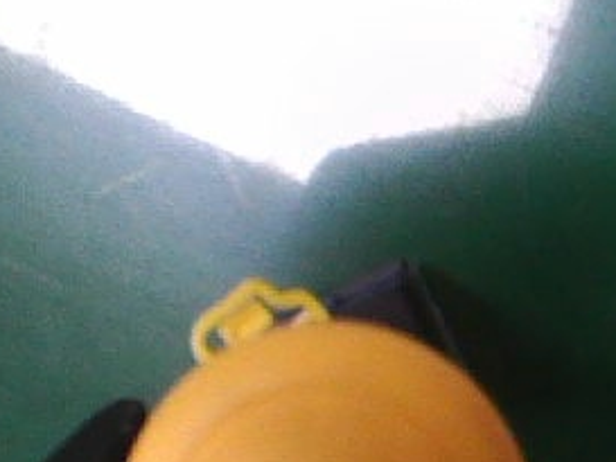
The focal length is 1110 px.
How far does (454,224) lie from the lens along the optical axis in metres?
0.170

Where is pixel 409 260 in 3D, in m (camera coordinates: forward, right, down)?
(0.171, 0.016, 0.005)

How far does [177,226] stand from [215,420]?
0.265 ft

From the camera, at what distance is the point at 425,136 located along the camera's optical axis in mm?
170

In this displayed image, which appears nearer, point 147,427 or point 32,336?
point 147,427

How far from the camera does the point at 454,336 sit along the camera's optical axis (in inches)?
6.68

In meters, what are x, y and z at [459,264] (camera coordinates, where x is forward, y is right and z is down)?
(0.170, 0.023, 0.005)

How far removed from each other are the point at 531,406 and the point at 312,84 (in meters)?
0.060

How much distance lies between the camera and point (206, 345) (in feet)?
0.568

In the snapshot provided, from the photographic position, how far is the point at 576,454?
0.168 metres

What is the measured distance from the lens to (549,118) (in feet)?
0.550

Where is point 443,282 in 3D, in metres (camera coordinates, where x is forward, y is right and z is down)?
(0.170, 0.021, 0.008)

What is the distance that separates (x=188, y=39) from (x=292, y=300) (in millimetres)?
44

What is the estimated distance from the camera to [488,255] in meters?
0.169

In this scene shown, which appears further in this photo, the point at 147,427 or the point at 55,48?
the point at 55,48

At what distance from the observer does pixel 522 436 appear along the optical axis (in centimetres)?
16.9

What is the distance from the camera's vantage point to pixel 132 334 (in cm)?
17.6

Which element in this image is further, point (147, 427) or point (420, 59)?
point (420, 59)

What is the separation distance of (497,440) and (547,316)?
0.070 metres

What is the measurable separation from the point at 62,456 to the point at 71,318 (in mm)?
77
